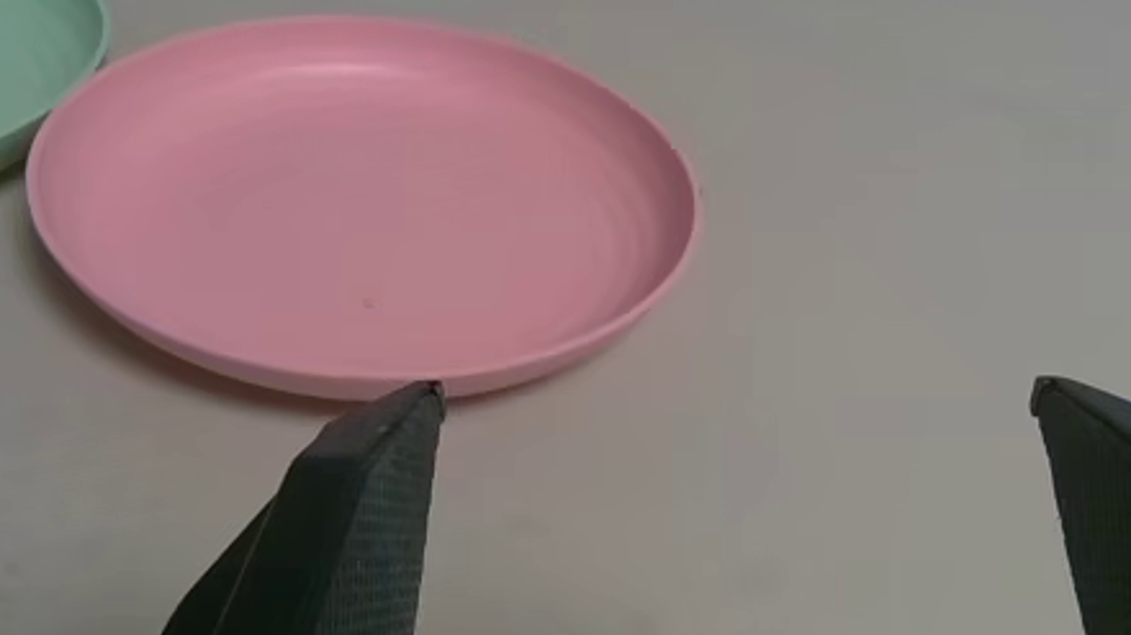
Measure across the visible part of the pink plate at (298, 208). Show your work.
Physical size ≈ 18.3 cm
Edges: (29, 208), (700, 208)
Size in pixels = 700 − 29 = 671 px
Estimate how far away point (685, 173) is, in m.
0.33
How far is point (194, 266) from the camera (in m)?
0.28
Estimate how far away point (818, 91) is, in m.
0.43
